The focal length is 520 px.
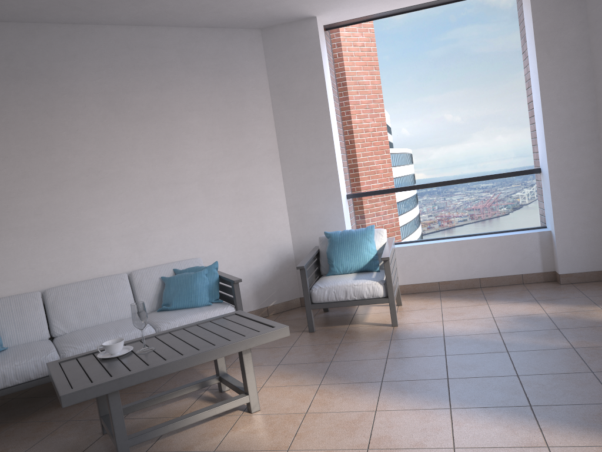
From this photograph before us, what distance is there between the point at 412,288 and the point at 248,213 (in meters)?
1.86

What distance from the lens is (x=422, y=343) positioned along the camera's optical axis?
3.86m

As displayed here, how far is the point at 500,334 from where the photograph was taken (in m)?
3.80

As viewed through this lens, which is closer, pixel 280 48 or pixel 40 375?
pixel 40 375

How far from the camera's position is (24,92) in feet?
13.8

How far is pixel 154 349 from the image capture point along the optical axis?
304 cm

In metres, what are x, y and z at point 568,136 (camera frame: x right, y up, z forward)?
(2.44, 0.82, 4.76)

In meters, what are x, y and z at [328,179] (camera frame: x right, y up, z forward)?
(0.28, 0.48, 5.32)

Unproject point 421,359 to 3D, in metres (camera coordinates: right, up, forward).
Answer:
(0.82, -0.91, 3.55)

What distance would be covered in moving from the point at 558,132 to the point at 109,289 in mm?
4203

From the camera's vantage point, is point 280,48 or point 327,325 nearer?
point 327,325

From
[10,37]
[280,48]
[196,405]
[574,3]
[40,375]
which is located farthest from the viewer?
[280,48]

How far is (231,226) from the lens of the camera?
5.14 metres

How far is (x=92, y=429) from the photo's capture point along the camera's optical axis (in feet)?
10.5

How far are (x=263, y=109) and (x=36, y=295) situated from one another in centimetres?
272

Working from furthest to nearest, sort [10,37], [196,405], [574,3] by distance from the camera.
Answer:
[574,3] > [10,37] > [196,405]

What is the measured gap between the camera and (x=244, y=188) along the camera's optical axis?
521 centimetres

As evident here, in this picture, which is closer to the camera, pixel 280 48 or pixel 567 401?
pixel 567 401

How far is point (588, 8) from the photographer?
4588mm

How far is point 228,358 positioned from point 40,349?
137cm

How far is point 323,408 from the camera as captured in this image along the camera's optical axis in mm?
3007

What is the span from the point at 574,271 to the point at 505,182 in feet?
3.47

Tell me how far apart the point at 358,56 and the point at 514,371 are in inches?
233
